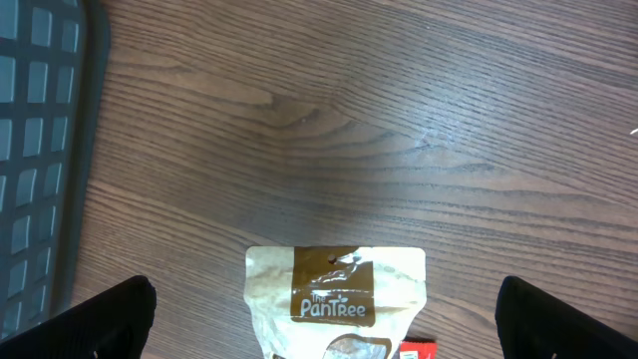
**Question:** What's the distance from my viewpoint to the Pantree pouch?
(1) 39.1cm
(2) 56.5cm
(3) 27.1cm
**Answer:** 3

**Question:** left/right distance from the fingertips to the Pantree pouch
**Answer:** Right: 1.3cm.

**Question:** In the wrist camera, up or down from the end effector centerline, how far is the Pantree pouch?
(1) up: 13.5cm
(2) down: 13.5cm
**Answer:** 2

